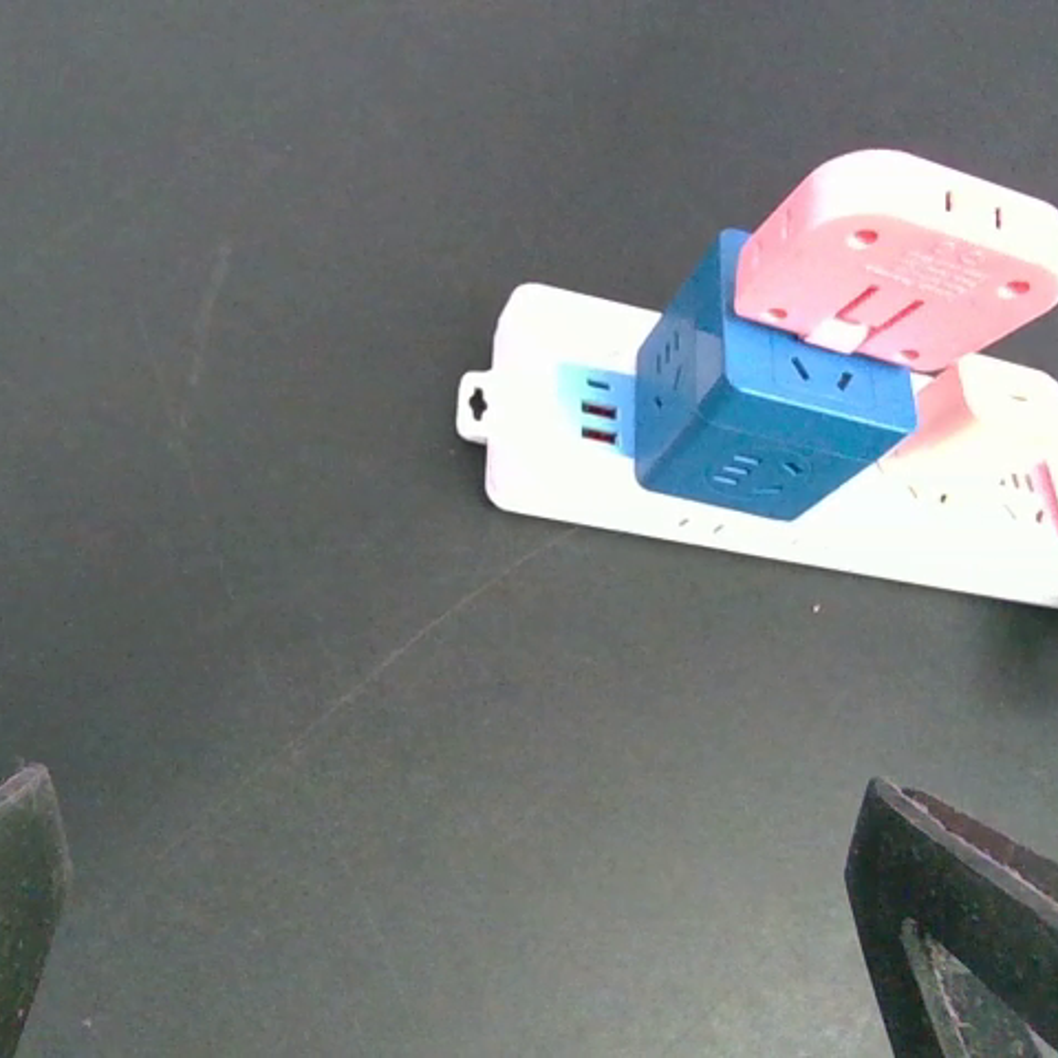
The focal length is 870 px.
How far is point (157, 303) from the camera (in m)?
0.301
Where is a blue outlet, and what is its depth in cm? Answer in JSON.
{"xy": [757, 419], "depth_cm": 23.7}
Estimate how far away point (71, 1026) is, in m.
0.207
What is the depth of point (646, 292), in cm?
35.9
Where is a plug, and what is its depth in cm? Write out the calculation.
Pixel: (900, 258)
Opposite edges: (769, 218), (1045, 310)
Span in the image = sqrt((1045 - 769)^2 + (310 - 218)^2) = 291 px
Actual span: about 6.9 cm
Depth = focal length * actual span / span in the image = 870 * 6.9 / 291 = 20.6 cm
